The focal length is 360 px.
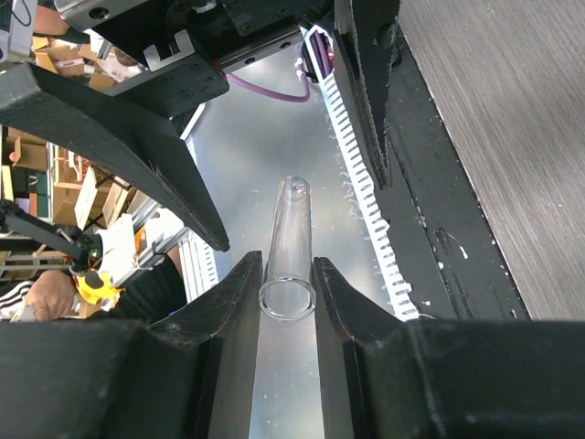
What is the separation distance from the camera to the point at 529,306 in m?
0.313

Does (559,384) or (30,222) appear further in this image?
(30,222)

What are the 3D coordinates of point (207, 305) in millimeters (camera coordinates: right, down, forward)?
(-22, 21, 89)

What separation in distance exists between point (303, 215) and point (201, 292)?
1.903 feet

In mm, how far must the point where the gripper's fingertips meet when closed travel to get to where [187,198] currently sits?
59

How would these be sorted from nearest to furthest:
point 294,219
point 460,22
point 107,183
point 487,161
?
point 294,219, point 487,161, point 460,22, point 107,183

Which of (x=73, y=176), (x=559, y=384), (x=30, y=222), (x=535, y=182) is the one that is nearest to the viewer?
(x=559, y=384)

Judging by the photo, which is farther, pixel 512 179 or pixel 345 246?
pixel 345 246

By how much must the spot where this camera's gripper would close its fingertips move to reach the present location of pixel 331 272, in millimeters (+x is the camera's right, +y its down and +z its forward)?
(15, 0, -31)

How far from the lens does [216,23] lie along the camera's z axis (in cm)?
15.2

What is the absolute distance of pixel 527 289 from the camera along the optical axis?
315mm

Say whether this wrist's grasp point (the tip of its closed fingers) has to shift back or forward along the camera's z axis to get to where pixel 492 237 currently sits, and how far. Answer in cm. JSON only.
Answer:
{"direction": "forward", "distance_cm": 18.8}

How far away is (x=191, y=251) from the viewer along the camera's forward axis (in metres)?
0.736

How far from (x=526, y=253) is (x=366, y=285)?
174 mm

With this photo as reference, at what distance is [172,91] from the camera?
16.5 centimetres

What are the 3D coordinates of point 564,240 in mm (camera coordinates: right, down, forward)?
(227, 18, 298)

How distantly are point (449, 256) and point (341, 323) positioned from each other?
32.6 cm

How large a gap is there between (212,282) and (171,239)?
0.154 metres

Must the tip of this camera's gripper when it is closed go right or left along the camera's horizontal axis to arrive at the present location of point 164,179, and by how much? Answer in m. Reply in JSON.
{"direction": "left", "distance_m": 0.054}

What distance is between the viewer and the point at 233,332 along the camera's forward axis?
0.078 meters

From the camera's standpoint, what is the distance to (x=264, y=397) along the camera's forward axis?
0.554 meters

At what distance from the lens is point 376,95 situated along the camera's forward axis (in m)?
0.146

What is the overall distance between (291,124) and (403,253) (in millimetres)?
262

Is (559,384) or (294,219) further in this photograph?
(294,219)

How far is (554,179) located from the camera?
305 mm

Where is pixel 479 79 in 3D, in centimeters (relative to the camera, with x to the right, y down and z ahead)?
(18.4, -13.9, 35.2)

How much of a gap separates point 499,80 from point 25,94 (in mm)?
374
